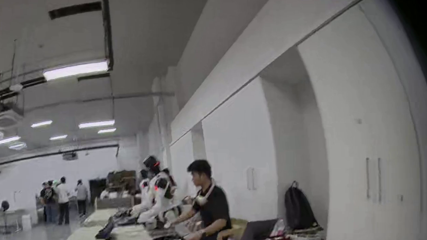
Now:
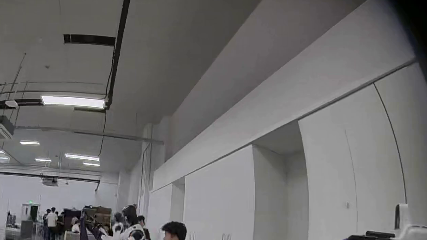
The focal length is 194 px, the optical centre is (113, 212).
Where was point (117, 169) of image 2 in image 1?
[134, 130]
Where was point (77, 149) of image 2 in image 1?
[89, 117]
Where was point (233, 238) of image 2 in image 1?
[258, 171]
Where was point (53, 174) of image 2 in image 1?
[71, 149]
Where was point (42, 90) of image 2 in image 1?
[42, 68]
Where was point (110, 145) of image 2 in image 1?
[122, 106]
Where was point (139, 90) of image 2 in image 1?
[137, 48]
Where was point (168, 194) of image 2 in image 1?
[188, 142]
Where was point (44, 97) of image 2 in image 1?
[45, 73]
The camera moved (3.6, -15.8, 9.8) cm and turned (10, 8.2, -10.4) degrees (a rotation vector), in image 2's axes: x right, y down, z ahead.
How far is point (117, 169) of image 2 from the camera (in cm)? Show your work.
In image 1: (134, 130)
Lens distortion: too large to triangulate
Depth by eye ≈ 847.9 cm
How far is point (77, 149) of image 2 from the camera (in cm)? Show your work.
In image 1: (89, 117)
Lens distortion: too large to triangulate
Depth by eye ≈ 761.5 cm
